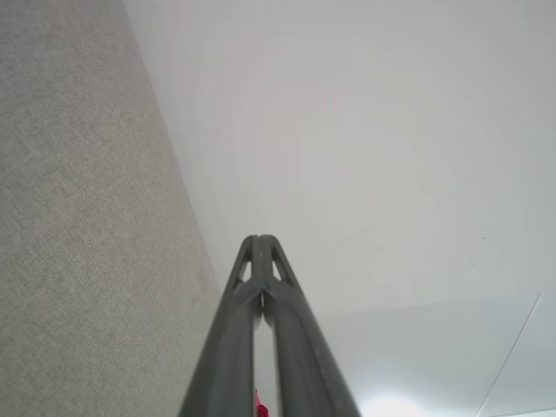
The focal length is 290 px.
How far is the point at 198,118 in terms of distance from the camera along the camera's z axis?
0.557 m

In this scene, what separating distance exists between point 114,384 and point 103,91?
9.68 inches

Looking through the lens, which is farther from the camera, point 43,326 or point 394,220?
point 394,220

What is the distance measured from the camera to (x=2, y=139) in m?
0.148

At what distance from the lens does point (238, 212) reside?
670mm

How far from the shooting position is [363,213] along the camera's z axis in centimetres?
63.7

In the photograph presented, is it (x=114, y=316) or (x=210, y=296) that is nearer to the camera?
(x=114, y=316)

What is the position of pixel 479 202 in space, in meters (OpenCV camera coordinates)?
(0.416, -0.013, 0.604)

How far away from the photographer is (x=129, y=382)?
0.232 meters

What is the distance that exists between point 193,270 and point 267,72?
0.363 meters

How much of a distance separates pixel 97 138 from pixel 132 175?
53 mm

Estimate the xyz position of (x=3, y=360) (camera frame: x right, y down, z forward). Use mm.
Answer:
(-144, 80, 139)

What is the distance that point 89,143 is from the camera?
0.218 meters

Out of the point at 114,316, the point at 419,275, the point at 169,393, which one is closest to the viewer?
the point at 114,316

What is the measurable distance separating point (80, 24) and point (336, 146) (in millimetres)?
445

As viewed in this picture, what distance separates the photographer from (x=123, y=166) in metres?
0.259

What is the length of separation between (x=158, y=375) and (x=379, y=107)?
0.524m

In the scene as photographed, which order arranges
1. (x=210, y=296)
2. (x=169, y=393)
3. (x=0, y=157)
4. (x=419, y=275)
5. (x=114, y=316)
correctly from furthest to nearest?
(x=419, y=275), (x=210, y=296), (x=169, y=393), (x=114, y=316), (x=0, y=157)

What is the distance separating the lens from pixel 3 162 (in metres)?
0.148

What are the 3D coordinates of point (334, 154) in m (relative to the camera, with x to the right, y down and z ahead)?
(0.113, -0.107, 0.575)

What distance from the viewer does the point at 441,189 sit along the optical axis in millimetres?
596

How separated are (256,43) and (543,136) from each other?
0.541 meters

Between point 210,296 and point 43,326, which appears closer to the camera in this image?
point 43,326
